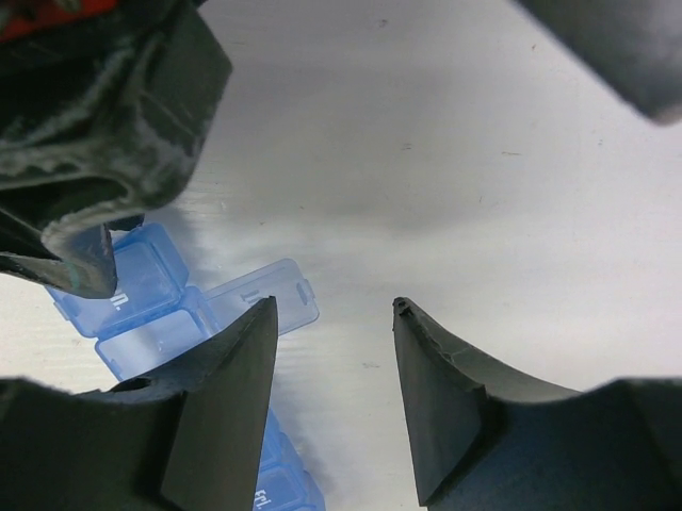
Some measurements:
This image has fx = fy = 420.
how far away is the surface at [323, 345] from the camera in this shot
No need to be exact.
about 7 inches

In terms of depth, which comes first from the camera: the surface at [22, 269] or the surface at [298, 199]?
the surface at [22, 269]

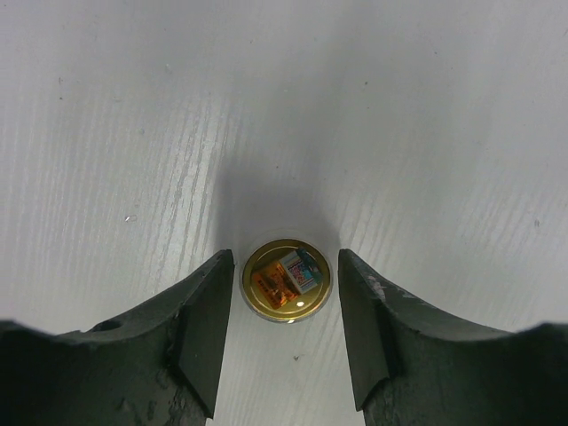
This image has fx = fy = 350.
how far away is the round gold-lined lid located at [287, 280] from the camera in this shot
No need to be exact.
about 6 inches

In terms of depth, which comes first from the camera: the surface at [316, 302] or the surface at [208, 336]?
the surface at [208, 336]

